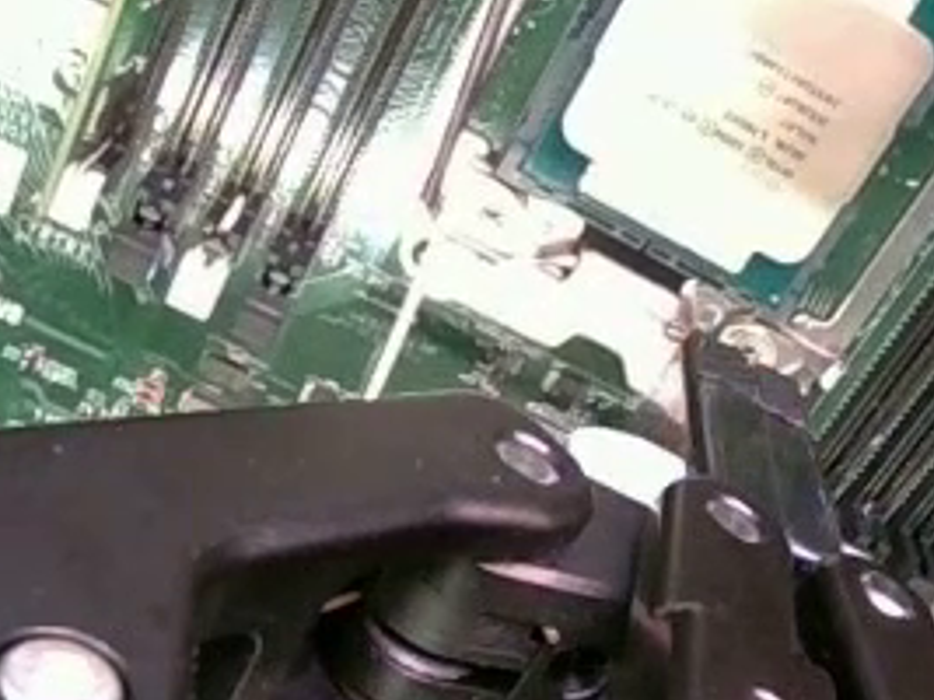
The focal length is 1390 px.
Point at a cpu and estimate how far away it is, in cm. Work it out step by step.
Pixel: (767, 71)
Edge pixels: (621, 0), (872, 165)
Apparent span = √((872 - 621)² + (165 - 0)²) = 300 px
True span ≈ 4.3 cm
Depth = focal length × true span / apparent span = 1390 × 4.3 / 300 = 19.9 cm
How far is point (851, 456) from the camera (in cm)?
23.3
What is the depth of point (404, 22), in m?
0.196
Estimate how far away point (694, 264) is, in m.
0.212
